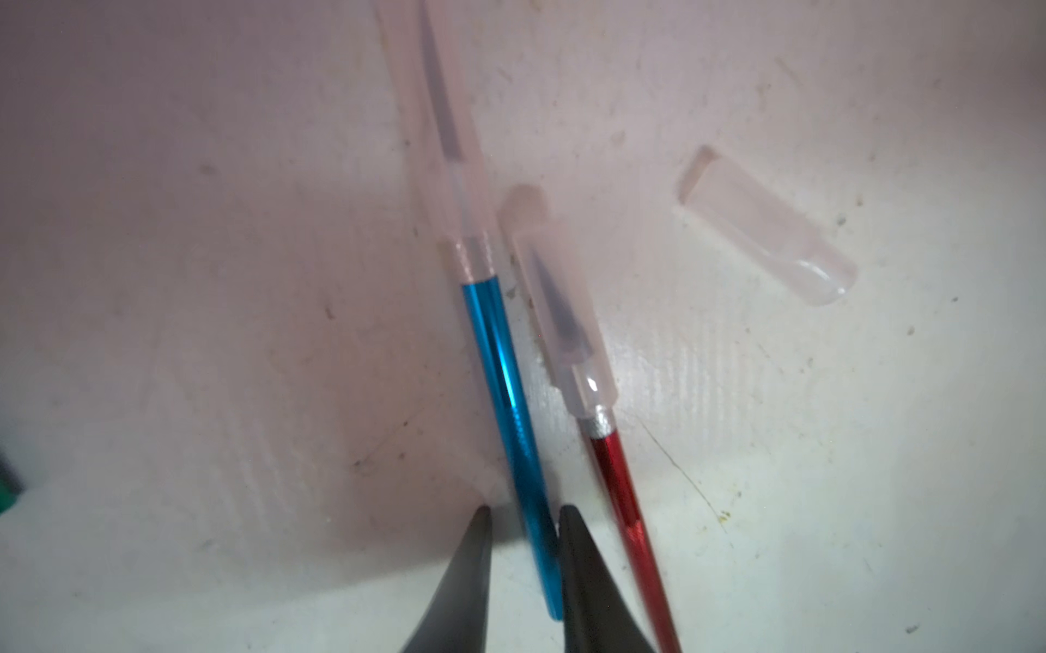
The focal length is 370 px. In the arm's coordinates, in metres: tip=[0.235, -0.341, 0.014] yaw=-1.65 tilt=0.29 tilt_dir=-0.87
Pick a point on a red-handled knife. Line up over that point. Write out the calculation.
Red-handled knife: pixel (624, 498)
Going straight down, the gripper lands at: (525, 527)
Offset right in the picture ≈ 0.027 m
Offset up in the picture ≈ 0.005 m
Picture right, in the arm's axes = (cos(yaw), sin(yaw)) = (cos(-1.65), sin(-1.65)) = (-0.079, -0.997)
Picture up, in the arm's axes = (-sin(yaw), cos(yaw)) = (0.997, -0.079)
Move = offset right · picture right + offset up · picture up = 0.027 · (-0.079, -0.997) + 0.005 · (0.997, -0.079) = (0.003, -0.027) m
New position = tip + move = (0.235, -0.341) + (0.003, -0.027) = (0.238, -0.368) m
Length of the move = √(0.003² + (-0.027)²) = 0.027 m
Already lined up (within 0.02 m)? 0.027 ≥ 0.02, so no
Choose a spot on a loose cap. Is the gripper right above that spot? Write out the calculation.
Loose cap: pixel (762, 226)
Going straight down, the gripper lands at: (525, 527)
Offset right in the picture ≈ 0.058 m
Offset up in the picture ≈ 0.071 m
Picture right, in the arm's axes = (cos(yaw), sin(yaw)) = (cos(-1.65), sin(-1.65)) = (-0.079, -0.997)
Picture up, in the arm's axes = (-sin(yaw), cos(yaw)) = (0.997, -0.079)
Move = offset right · picture right + offset up · picture up = 0.058 · (-0.079, -0.997) + 0.071 · (0.997, -0.079) = (0.066, -0.063) m
New position = tip + move = (0.235, -0.341) + (0.066, -0.063) = (0.301, -0.404) m
Length of the move = √(0.066² + (-0.063)²) = 0.091 m
Lined up (within 0.02 m)? 0.091 ≥ 0.02, so no
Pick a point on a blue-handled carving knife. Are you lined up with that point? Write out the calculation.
Blue-handled carving knife: pixel (502, 385)
Going straight down, the gripper lands at: (525, 527)
Offset right in the picture ≈ -0.005 m
Offset up in the picture ≈ 0.039 m
Picture right, in the arm's axes = (cos(yaw), sin(yaw)) = (cos(-1.65), sin(-1.65)) = (-0.079, -0.997)
Picture up, in the arm's axes = (-sin(yaw), cos(yaw)) = (0.997, -0.079)
Move = offset right · picture right + offset up · picture up = -0.005 · (-0.079, -0.997) + 0.039 · (0.997, -0.079) = (0.039, 0.002) m
New position = tip + move = (0.235, -0.341) + (0.039, 0.002) = (0.274, -0.339) m
Length of the move = √(0.039² + 0.002²) = 0.039 m
Lined up (within 0.02 m)? 0.039 ≥ 0.02, so no
